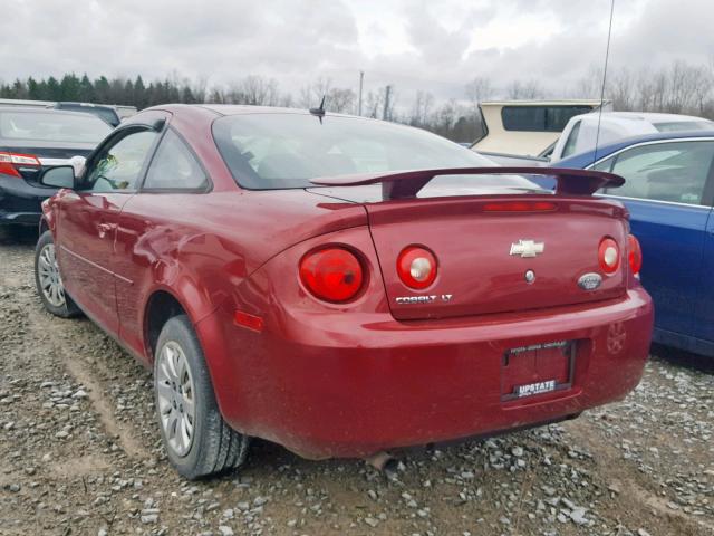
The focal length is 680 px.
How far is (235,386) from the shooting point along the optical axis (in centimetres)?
226

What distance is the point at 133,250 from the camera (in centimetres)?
296

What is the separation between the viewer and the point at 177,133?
3.03m

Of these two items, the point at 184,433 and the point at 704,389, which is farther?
the point at 704,389

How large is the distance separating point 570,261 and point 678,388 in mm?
1936

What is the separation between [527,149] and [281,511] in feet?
36.1

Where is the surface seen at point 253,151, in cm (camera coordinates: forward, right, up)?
(278, -42, 48)

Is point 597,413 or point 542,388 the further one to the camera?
point 597,413

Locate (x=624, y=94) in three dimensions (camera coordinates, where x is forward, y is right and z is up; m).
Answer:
(8.92, 3.53, 2.29)

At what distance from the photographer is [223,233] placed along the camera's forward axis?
92.5 inches

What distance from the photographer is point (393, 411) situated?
203 centimetres

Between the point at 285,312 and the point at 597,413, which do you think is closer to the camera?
the point at 285,312

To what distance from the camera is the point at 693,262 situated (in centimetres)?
383

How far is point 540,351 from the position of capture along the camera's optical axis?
2.23 m

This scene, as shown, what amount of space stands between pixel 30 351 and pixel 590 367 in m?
3.27

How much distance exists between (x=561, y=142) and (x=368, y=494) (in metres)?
6.14

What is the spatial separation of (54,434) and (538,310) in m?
2.19

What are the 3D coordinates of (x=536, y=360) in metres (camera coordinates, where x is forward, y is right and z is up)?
(2.23, 0.59, -0.30)

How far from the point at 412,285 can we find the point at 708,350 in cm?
257

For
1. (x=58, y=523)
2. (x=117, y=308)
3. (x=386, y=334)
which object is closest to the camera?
(x=386, y=334)

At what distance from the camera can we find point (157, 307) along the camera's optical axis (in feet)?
9.61

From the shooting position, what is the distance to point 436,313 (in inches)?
82.6

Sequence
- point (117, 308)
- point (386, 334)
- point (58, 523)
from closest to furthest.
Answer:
point (386, 334) → point (58, 523) → point (117, 308)
